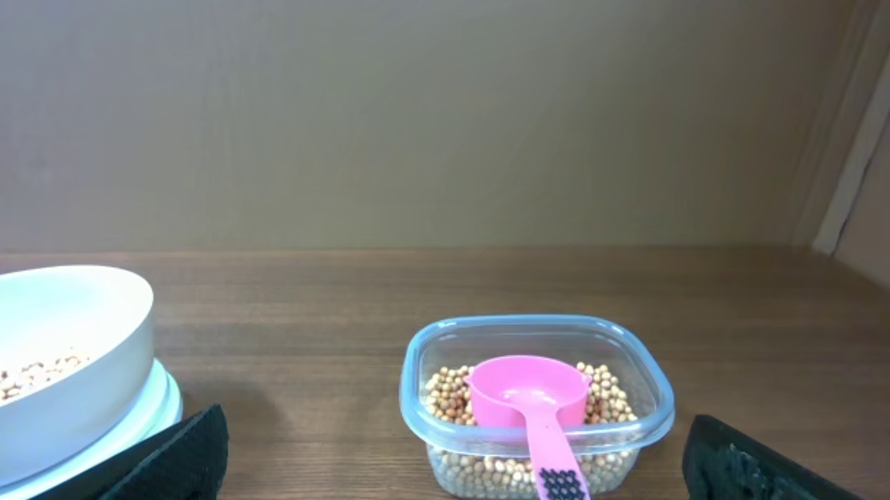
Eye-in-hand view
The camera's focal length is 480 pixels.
If the hand keeps moving straight where it points, how far until the fingertips are level with the pink scoop in inches? Round it.

7 in.

The gripper needs to line up with the white scale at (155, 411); what side-to-side move does that take in inches? Round it.

Left by 8 in.

left/right distance from the fingertips to the pink scoop
Give it in inches. Round it.

Right by 2 in.

how far is the hand from the bowl at (70, 309) at the finger tips
Give it in inches. Round it.

15 in.

